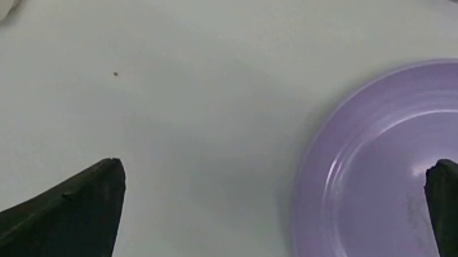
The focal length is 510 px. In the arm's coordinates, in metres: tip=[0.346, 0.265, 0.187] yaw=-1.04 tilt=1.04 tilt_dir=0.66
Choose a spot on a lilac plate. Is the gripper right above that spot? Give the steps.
Lilac plate: at (364, 235)
Going straight down, the gripper lands at: (339, 178)
Offset right in the image ≈ 0.015 m
Offset up in the image ≈ -0.038 m
Image right, in the arm's axes = (cos(yaw), sin(yaw)) = (cos(-1.04), sin(-1.04)) = (0.506, -0.862)
Image up, in the arm's axes = (-sin(yaw), cos(yaw)) = (0.862, 0.506)
Move = offset right × image right + offset up × image up = 0.015 × (0.506, -0.862) + (-0.038) × (0.862, 0.506) = (-0.025, -0.032) m
Target = tip + move = (0.346, 0.265) + (-0.025, -0.032) = (0.321, 0.233) m
Distance to move = √((-0.025)² + (-0.032)²) = 0.041 m
Lined up (within 0.02 m)? 0.041 ≥ 0.02, so no
